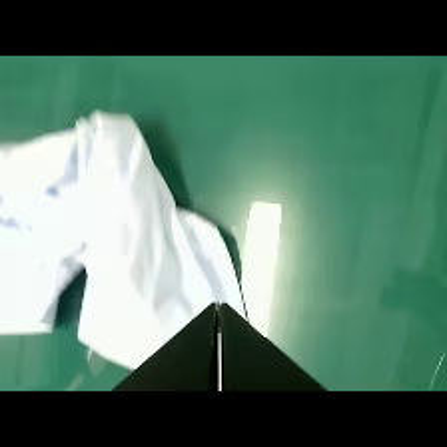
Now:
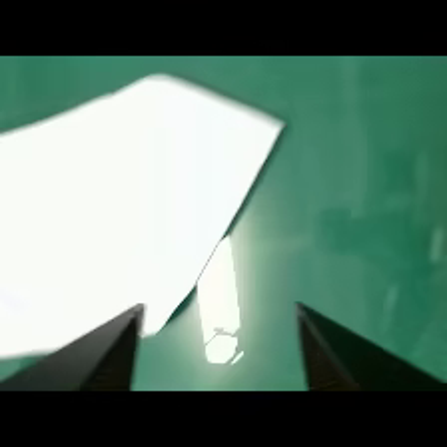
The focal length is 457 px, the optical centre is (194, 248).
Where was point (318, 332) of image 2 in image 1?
on the gripper
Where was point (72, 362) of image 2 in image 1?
on the gripper
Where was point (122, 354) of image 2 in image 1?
on the gripper
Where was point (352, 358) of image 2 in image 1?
on the gripper
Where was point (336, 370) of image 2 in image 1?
on the gripper
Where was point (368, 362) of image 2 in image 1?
on the gripper
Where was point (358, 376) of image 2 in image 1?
on the gripper
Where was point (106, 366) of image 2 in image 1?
on the gripper
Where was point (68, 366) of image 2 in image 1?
on the gripper
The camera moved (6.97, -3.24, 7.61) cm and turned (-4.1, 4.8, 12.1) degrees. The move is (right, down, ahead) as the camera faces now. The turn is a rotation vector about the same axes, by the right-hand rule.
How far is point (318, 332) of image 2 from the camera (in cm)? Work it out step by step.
Same point in image 1: it moves with the camera, so can't triangulate
Estimated depth ≈ 15.3 cm
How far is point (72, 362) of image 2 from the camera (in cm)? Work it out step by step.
Same point in image 1: it moves with the camera, so can't triangulate
Estimated depth ≈ 11.5 cm
